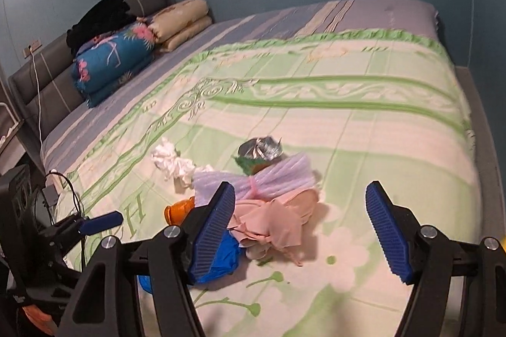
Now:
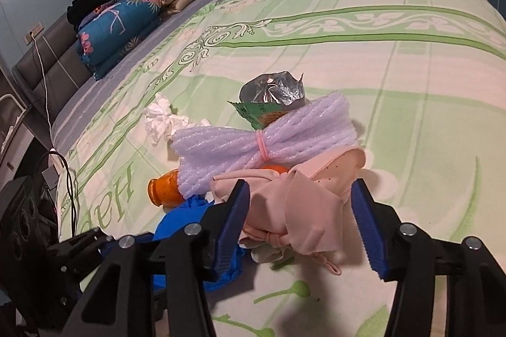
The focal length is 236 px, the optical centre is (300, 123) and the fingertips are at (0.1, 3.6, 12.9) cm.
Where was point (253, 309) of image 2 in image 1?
[245, 291]
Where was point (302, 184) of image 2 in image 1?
[278, 207]
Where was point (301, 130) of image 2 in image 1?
[279, 177]
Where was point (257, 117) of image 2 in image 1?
[249, 167]
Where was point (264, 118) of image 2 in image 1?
[254, 168]
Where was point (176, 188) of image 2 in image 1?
[189, 213]
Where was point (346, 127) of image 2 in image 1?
[308, 175]
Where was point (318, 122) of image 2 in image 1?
[290, 172]
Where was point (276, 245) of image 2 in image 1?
[263, 243]
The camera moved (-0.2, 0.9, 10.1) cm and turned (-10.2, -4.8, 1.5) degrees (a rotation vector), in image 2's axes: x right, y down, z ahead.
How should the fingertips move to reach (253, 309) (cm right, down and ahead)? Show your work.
In image 1: (245, 291)
Lens distortion: significant, but it mostly cancels in the depth
Without the rotation = (245, 291) rotated by (10.2, 4.8, -1.5) degrees = (273, 233)
Disparity in y = 233 - 309 = -76 px
Pixels from centre = 233 - 123 = 110 px
Depth = (focal length · move down - pixels from centre · move ahead) / disparity = (236 · 0.9 - 110 · 10.1) / (-76) = (212.4 - 1111) / (-76) = -898.6 / (-76) = 11.8 cm
Right of the camera ≈ -3.2 cm
Down from the camera ≈ 12.4 cm
From the fingertips = (right, down, depth) - fingertips = (-3.2, 12.4, 11.8) - (0.1, 3.6, 12.9) = (-3.3, 8.8, -1.1) cm
Between the fingers? no
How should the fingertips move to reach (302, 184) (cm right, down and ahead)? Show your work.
In image 1: (278, 207)
Lens distortion: too large to triangulate
Estimated depth ≈ 11.6 cm
Right of the camera = (x - centre x) · depth / focal length = (302 - 300) · 11.6 / 236 = 0.1 cm
Down from the camera = (y - centre y) · depth / focal length = (184 - 123) · 11.6 / 236 = 3.0 cm
From the fingertips = (right, down, depth) - fingertips = (0.1, 3.0, 11.6) - (0.1, 3.6, 12.9) = (0.0, -0.6, -1.3) cm
Between the fingers? yes
